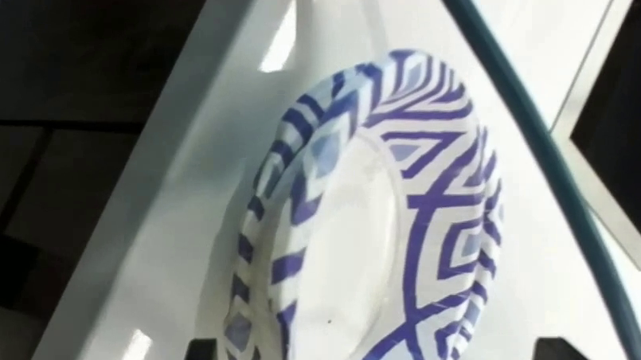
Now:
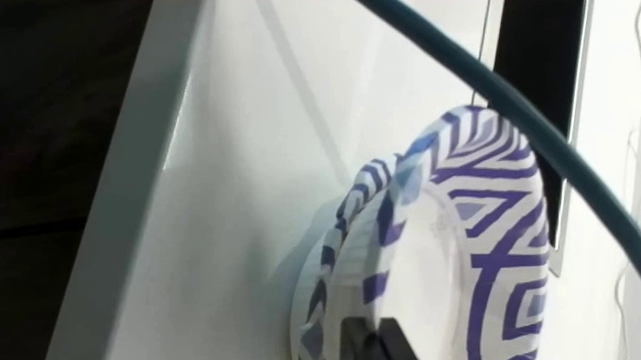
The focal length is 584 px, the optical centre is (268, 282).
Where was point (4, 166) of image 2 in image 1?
[99, 62]
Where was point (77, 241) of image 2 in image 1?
[139, 145]
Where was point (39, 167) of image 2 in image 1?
[125, 68]
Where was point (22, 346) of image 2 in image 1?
[79, 231]
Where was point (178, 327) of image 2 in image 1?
[207, 242]
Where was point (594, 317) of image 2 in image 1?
out of view
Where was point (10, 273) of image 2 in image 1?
[83, 164]
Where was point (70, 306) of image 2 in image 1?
[116, 203]
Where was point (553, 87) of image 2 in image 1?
out of view
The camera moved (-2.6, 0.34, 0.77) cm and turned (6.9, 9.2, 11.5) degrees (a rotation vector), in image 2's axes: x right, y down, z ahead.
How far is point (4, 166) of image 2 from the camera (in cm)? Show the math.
Match in image 1: (99, 62)
Lens distortion: small
With the camera's turn undone = (99, 62) rotated by (-6.9, -9.2, -11.5) degrees = (-36, 175)
Shift in x = -36 - 4 = -40 px
Pixels from centre = -36 - 268 = -304 px
Depth = (focal length · move right - pixels from centre · move ahead) / shift = (584 · (-2.6) - (-304) · 0.77) / (-40) = (-1518.4 - (-234.08)) / (-40) = -1284.32 / (-40) = 32.1 cm
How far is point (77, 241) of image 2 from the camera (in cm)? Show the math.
Match in image 1: (139, 145)
Lens distortion: small
With the camera's turn undone = (139, 145) rotated by (-6.9, -9.2, -11.5) degrees = (21, 251)
Shift in x = 21 - 77 = -56 px
Pixels from centre = 21 - 268 = -247 px
Depth = (focal length · move right - pixels from centre · move ahead) / shift = (584 · (-2.6) - (-247) · 0.77) / (-56) = (-1518.4 - (-190.19)) / (-56) = -1328.21 / (-56) = 23.7 cm
